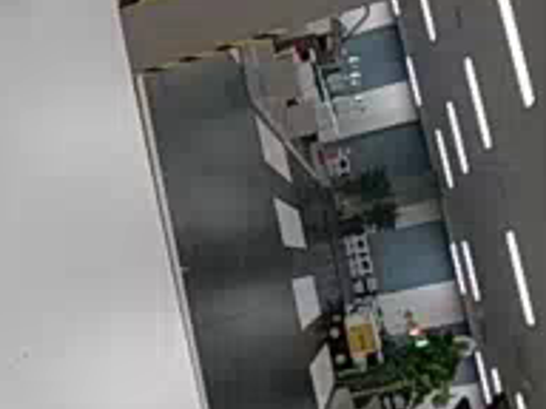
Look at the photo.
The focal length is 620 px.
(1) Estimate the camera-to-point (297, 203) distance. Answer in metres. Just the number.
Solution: 8.83
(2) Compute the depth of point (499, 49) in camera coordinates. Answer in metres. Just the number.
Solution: 7.21
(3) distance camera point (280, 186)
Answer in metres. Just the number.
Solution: 7.81
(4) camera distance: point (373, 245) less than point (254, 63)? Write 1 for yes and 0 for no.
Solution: 0
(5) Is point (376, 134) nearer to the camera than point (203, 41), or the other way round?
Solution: point (203, 41)
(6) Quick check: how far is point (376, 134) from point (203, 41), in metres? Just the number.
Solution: 9.38
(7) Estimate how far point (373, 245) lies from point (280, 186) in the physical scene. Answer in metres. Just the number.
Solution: 5.02
